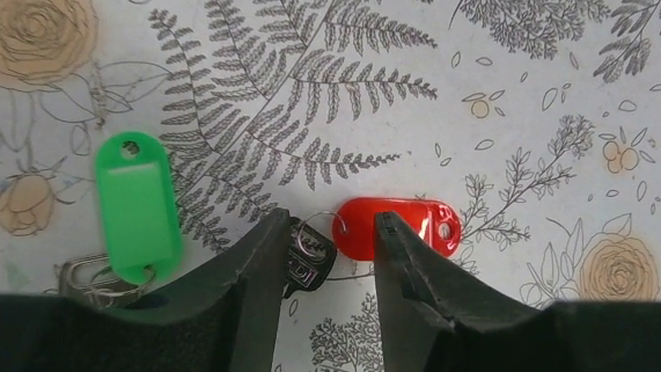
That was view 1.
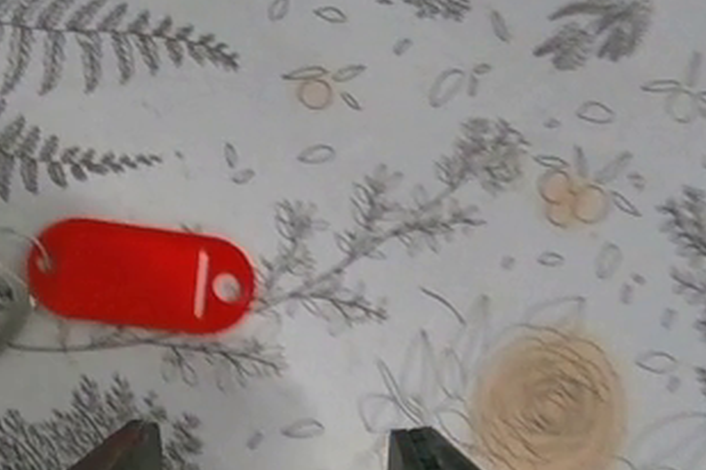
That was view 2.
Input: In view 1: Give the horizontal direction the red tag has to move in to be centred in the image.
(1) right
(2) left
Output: (2) left
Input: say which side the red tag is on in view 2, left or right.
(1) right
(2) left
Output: (2) left
